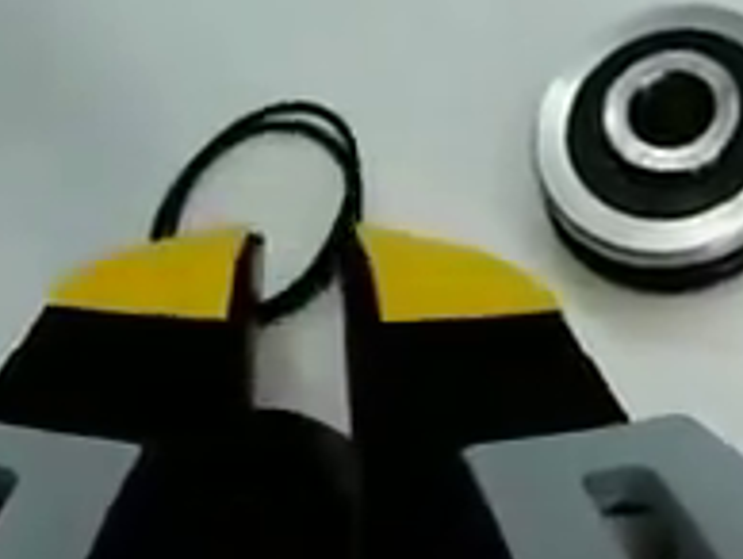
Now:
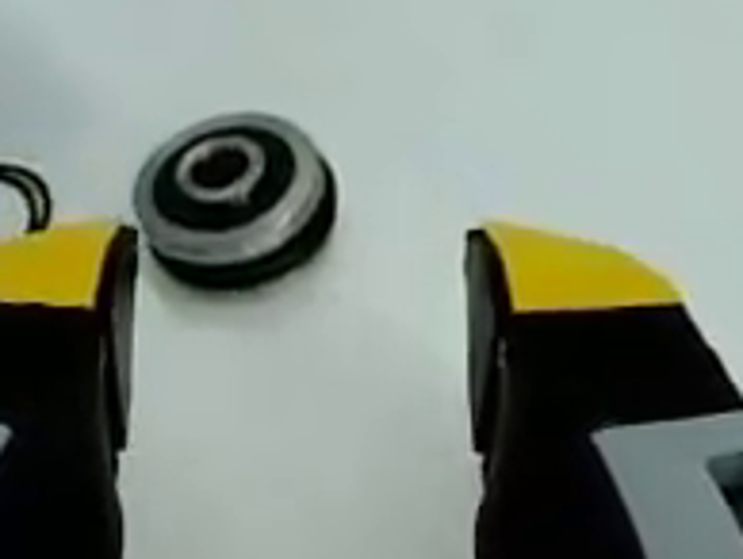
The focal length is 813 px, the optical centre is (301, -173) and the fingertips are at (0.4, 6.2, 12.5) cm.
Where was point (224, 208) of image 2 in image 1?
[684, 186]
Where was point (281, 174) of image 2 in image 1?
out of view
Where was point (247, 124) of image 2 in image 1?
[677, 30]
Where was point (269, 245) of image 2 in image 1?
out of view
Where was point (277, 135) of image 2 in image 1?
[730, 46]
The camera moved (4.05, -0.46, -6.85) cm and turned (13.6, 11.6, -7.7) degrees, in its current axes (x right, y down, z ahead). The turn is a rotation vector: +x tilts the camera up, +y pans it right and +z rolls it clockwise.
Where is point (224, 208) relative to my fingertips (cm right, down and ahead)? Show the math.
Match in image 1: (684, 186)
Lens distortion: too large to triangulate
Depth: about 15.3 cm
Right of the camera: about -1.6 cm
Down from the camera: about 7.8 cm
Offset = (right, down, depth) - fingertips = (-1.6, 7.8, 15.3) - (0.4, 6.2, 12.5) = (-2.0, 1.6, 2.8) cm
Is that point where the fingertips would close? no
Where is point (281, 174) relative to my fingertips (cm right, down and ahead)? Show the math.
Match in image 1: out of view, so can't triangulate
Depth: about 15.9 cm
Right of the camera: about -0.4 cm
Down from the camera: about 7.2 cm
Offset = (right, down, depth) - fingertips = (-0.4, 7.2, 15.9) - (0.4, 6.2, 12.5) = (-0.8, 1.0, 3.4) cm
Is that point where the fingertips would close? no
